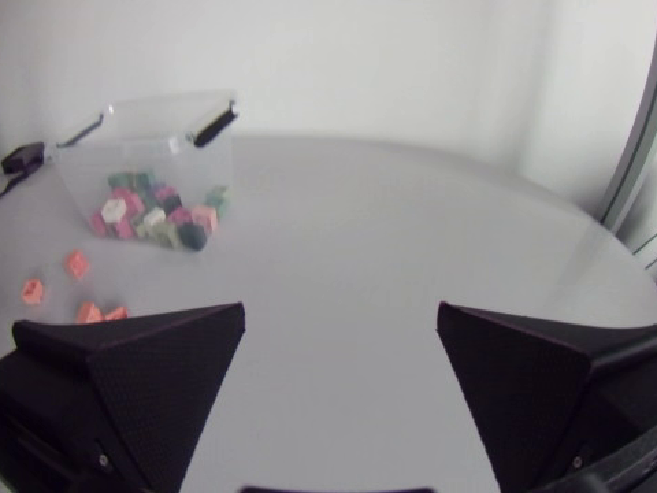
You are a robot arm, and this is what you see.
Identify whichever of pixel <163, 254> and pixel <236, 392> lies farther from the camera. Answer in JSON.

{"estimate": "pixel <163, 254>"}

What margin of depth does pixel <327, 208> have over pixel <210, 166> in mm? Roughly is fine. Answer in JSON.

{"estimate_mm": 97}

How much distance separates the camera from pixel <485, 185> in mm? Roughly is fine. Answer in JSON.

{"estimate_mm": 551}

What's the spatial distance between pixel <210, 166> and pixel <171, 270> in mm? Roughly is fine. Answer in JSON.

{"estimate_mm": 150}

